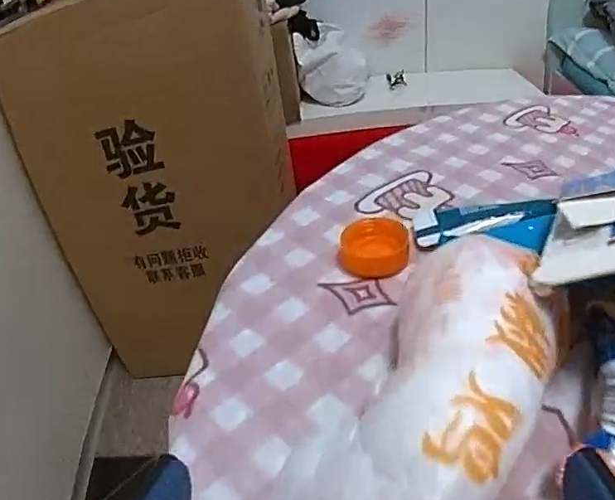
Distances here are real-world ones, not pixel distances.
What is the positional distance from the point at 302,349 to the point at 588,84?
134.2cm

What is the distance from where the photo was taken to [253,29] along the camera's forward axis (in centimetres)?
77.2

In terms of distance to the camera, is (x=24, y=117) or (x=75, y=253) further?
(x=75, y=253)

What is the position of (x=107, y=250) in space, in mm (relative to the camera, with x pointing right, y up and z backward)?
(-387, 7, -934)

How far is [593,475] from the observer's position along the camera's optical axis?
84 mm

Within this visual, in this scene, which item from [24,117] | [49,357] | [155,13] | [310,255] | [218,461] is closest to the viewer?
[218,461]

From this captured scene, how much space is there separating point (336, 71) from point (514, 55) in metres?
0.591

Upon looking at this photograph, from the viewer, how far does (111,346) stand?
3.729 ft

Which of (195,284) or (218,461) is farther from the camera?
(195,284)

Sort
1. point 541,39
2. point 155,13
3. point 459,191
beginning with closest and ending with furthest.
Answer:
1. point 459,191
2. point 155,13
3. point 541,39

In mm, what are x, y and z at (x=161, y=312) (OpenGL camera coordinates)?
(-306, -122, -1027)

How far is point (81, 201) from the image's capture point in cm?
86.7

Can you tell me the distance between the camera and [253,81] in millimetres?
758

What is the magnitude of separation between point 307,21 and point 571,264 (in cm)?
122.8

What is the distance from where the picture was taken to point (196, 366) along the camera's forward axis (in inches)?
7.54

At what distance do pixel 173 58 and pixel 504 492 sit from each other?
746 mm

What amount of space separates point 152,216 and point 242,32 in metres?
0.361

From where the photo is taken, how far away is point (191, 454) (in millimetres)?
158

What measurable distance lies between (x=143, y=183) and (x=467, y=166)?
0.684 m

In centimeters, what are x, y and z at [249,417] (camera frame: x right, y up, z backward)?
(-2.1, -5.7, -16.7)

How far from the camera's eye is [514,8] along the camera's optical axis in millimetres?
1297

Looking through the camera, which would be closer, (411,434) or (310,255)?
(411,434)

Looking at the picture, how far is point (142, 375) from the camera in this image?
1146mm
